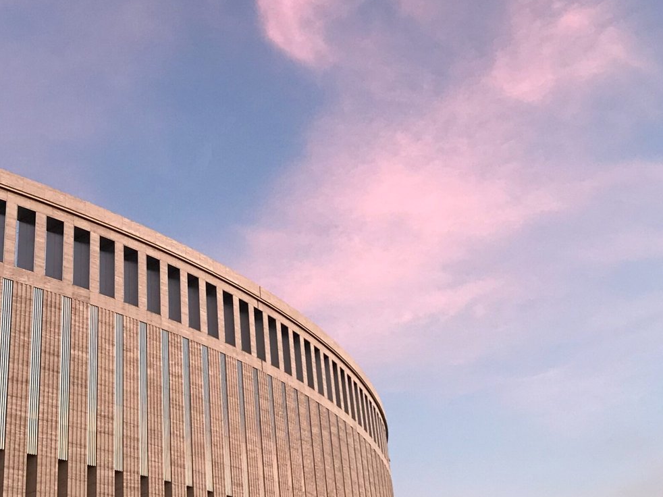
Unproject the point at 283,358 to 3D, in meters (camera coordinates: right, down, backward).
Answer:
(-3.96, 8.87, -73.89)

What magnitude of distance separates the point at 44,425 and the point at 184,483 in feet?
38.0

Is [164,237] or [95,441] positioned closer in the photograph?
[95,441]

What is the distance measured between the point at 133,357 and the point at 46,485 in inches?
414

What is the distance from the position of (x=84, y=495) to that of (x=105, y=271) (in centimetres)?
1444

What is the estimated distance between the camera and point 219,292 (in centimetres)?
6671

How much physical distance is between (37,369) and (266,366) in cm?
2327

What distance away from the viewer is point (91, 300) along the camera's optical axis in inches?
2171

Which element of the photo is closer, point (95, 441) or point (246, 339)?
point (95, 441)

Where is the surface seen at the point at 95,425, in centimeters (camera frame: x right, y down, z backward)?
(-1370, 1027, -5243)

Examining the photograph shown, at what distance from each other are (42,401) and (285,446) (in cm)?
2424

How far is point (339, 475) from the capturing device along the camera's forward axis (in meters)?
77.9

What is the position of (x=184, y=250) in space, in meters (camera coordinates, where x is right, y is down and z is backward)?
(-10.43, 0.17, -63.76)

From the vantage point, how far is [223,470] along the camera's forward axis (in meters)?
61.4

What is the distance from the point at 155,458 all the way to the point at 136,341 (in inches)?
288

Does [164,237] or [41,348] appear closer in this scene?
[41,348]

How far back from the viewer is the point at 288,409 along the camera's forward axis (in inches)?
2833

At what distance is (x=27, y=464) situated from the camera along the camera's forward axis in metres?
48.3

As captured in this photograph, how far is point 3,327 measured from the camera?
49.2 m

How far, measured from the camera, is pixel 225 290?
67659 millimetres

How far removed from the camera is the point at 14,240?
51714 mm
